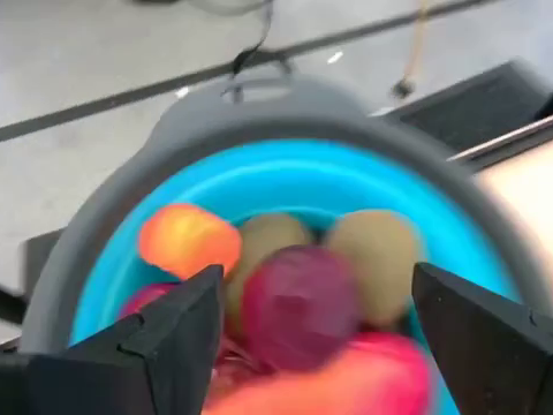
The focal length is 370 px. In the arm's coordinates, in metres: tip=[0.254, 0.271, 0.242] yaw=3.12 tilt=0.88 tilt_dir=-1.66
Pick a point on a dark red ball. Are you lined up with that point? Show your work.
Dark red ball: pixel (297, 310)
Where the gripper would land if lowered vertically: (306, 300)
Error right in the picture ≈ -0.003 m
Error up in the picture ≈ -0.003 m
Picture right, in the arm's axes = (cos(yaw), sin(yaw)) = (cos(3.12), sin(3.12)) = (-1.000, 0.022)
Picture up, in the arm's axes = (-sin(yaw), cos(yaw)) = (-0.022, -1.000)
Move = error right · picture right + error up · picture up = -0.003 · (-1.000, 0.022) + (-0.003) · (-0.022, -1.000) = (0.003, 0.003) m
Goal = tip + move = (0.254, 0.271) + (0.003, 0.003) = (0.257, 0.274) m
Length of the move = √(0.003² + 0.003²) = 0.004 m
Lined up (within 0.02 m)? 0.004 < 0.02, so yes
